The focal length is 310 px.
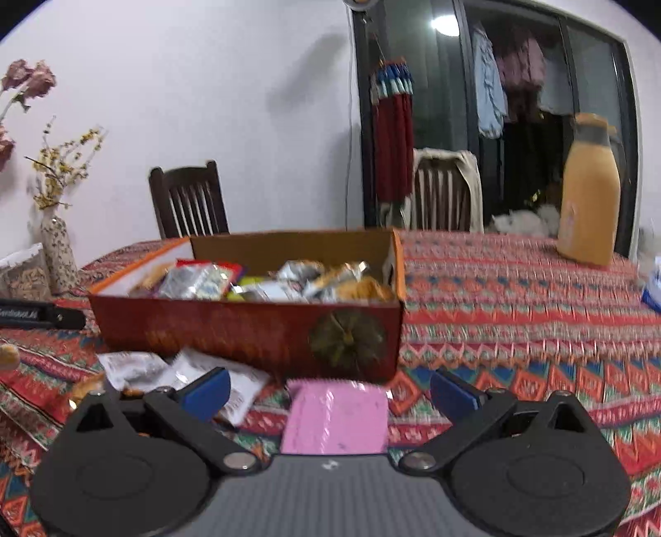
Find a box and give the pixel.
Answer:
(247,330)

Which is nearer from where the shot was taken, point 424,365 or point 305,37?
point 424,365

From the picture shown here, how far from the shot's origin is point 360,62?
1511 millimetres

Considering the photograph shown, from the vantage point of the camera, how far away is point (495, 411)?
73mm

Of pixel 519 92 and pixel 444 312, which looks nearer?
pixel 444 312

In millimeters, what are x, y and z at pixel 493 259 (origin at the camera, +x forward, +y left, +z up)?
(498, -292, 70)

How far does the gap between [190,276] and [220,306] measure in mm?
131

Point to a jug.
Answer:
(588, 198)

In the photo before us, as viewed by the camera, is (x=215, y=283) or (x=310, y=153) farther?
(x=310, y=153)

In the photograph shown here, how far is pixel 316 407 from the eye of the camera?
0.184 metres

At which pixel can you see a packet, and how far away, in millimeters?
(334, 417), 177 millimeters

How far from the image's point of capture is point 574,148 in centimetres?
42.7

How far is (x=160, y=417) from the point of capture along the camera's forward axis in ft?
0.227

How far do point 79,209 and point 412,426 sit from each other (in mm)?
895

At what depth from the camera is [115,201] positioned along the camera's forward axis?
0.726 m

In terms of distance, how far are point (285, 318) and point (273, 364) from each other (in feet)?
0.164

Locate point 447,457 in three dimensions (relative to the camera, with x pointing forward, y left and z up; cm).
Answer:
(5.7, -2.5, -3.4)

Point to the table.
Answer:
(516, 298)

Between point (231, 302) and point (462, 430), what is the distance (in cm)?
19.3

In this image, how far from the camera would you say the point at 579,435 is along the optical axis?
0.051 m

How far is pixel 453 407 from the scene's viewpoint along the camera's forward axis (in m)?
0.104
